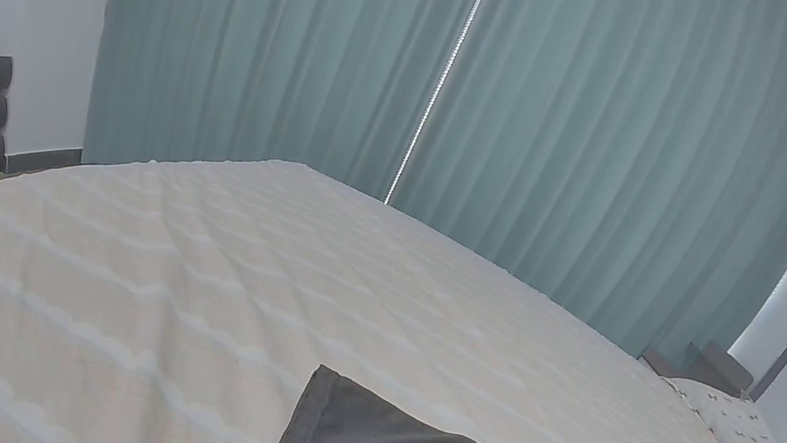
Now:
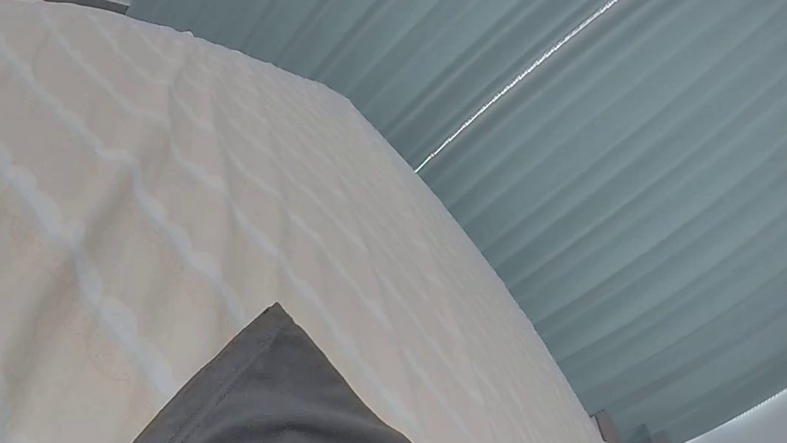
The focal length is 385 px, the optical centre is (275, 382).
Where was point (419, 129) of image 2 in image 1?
[375, 162]
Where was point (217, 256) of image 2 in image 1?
[258, 344]
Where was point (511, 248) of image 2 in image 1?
[501, 235]
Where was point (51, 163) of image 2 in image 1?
[103, 312]
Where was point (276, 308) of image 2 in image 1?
[321, 368]
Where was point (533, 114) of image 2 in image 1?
[467, 108]
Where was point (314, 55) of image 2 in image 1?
[259, 136]
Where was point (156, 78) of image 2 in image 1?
[147, 213]
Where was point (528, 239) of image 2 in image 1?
[512, 221]
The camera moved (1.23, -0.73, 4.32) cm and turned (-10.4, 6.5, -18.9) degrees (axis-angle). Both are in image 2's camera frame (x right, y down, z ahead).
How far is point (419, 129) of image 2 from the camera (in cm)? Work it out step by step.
Same point in image 1: (375, 162)
Lens distortion: too large to triangulate
Depth ≈ 123.0 cm
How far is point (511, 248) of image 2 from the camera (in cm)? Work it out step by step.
Same point in image 1: (501, 235)
Lens distortion: too large to triangulate
Depth ≈ 128.5 cm
